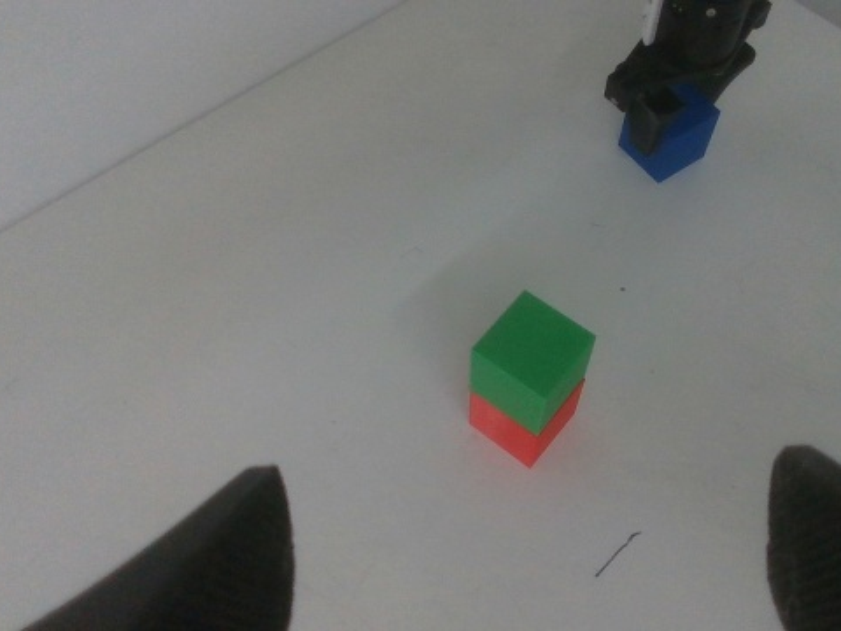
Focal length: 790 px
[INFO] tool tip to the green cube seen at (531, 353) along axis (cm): 29.0
